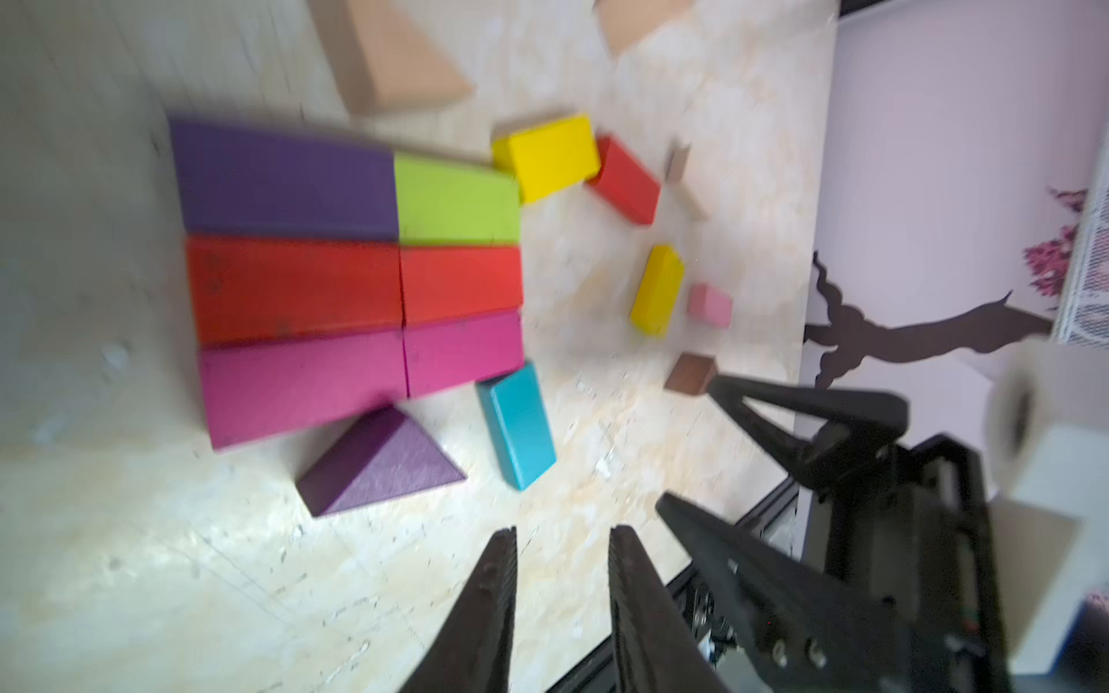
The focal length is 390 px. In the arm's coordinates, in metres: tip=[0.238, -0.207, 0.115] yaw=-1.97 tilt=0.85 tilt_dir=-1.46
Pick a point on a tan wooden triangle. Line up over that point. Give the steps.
Tan wooden triangle: at (393, 59)
Spot straight below the gripper: (419, 459)
Error right in the picture: about -0.005 m
Error up in the picture: about 0.131 m
Picture right, in the arm's axes = (cos(yaw), sin(yaw)) = (cos(-1.97), sin(-1.97)) = (-0.389, -0.921)
Picture up, in the arm's axes = (-sin(yaw), cos(yaw)) = (0.921, -0.389)
Move = error right * picture right + error up * picture up = -0.005 * (-0.389, -0.921) + 0.131 * (0.921, -0.389) = (0.123, -0.046) m
New position = tip + move = (0.238, -0.207) + (0.123, -0.046) = (0.361, -0.253) m
Distance to move = sqrt(0.123^2 + (-0.046)^2) = 0.131 m
Lined up before moving (within 0.02 m)? 0.131 >= 0.02, so no
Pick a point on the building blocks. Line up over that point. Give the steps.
Building blocks: at (360, 270)
Spot straight below the gripper: (419, 459)
Error right in the picture: about -0.013 m
Error up in the picture: about 0.067 m
Picture right, in the arm's axes = (cos(yaw), sin(yaw)) = (cos(-1.97), sin(-1.97)) = (-0.389, -0.921)
Picture up, in the arm's axes = (-sin(yaw), cos(yaw)) = (0.921, -0.389)
Move = error right * picture right + error up * picture up = -0.013 * (-0.389, -0.921) + 0.067 * (0.921, -0.389) = (0.067, -0.014) m
New position = tip + move = (0.238, -0.207) + (0.067, -0.014) = (0.305, -0.221) m
Distance to move = sqrt(0.067^2 + (-0.014)^2) = 0.068 m
Lined up before moving (within 0.02 m)? 0.068 >= 0.02, so no
